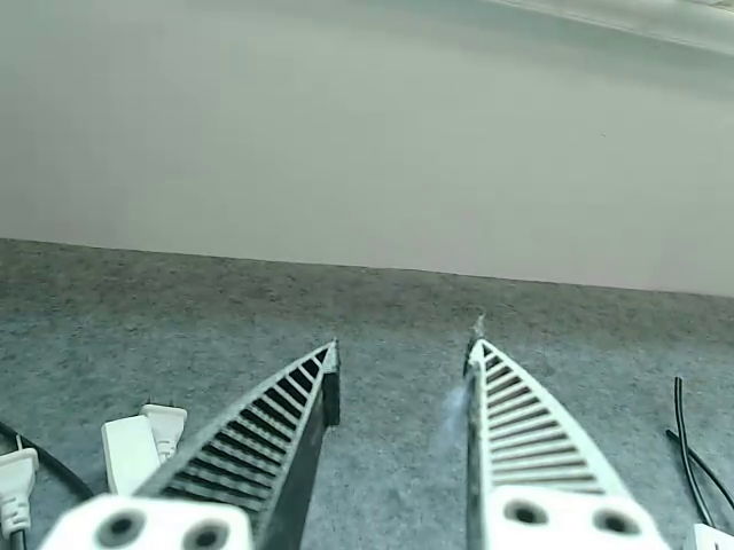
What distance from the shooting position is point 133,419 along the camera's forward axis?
0.248 meters

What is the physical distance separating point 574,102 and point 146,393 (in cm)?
40.4

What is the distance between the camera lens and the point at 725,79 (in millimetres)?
453

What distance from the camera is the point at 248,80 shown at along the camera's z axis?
1.318 ft

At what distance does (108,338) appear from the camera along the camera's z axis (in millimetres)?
341

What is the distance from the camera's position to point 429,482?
11.10 inches

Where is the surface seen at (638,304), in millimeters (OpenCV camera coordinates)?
(277, 27, 531)

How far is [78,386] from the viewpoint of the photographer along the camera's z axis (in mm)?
299

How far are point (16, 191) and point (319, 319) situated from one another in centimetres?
26.1

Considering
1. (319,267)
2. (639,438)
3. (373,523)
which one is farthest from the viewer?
(319,267)

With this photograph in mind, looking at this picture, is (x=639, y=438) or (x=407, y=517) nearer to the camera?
(x=407, y=517)

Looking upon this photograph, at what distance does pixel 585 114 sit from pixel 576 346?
20.3 cm

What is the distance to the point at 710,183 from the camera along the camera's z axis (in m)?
0.509

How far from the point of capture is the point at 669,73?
17.52 inches

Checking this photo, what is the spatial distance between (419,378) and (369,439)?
0.072 metres

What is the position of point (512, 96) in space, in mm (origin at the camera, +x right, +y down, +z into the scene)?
(122, -153, 438)

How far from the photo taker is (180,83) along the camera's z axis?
1.295 ft

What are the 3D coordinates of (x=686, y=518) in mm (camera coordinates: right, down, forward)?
(180, 136, 291)

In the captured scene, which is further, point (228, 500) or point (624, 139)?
point (624, 139)

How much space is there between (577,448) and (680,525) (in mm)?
257

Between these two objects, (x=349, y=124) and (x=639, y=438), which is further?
(x=349, y=124)

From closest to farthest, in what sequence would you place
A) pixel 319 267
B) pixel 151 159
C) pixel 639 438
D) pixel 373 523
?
pixel 373 523 → pixel 639 438 → pixel 151 159 → pixel 319 267

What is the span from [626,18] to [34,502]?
0.496 meters
